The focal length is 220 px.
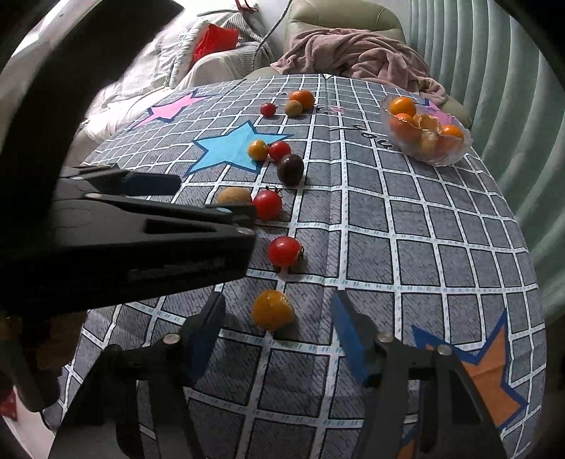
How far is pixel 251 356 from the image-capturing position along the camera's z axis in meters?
0.109

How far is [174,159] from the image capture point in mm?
239

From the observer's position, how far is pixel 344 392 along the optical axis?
9.2 cm

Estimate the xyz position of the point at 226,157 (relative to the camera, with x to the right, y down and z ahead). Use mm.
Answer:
(-56, -94, 225)

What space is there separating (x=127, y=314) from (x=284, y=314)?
0.118 m

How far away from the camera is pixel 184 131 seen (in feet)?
0.953

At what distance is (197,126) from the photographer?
0.294 metres

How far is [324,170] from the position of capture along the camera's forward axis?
0.647ft

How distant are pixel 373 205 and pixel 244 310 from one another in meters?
0.129

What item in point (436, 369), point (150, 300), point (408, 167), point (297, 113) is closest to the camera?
point (436, 369)

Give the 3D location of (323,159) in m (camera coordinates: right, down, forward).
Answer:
(0.048, -0.084, 0.207)

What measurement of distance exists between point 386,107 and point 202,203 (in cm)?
24.7

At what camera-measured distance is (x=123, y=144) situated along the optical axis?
0.321 meters

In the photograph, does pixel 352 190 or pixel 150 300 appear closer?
pixel 150 300

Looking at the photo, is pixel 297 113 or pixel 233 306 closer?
pixel 233 306

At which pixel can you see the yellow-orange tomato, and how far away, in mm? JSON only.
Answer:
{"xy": [273, 310], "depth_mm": 106}

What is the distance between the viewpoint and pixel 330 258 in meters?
0.142

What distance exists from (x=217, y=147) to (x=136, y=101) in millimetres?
1305
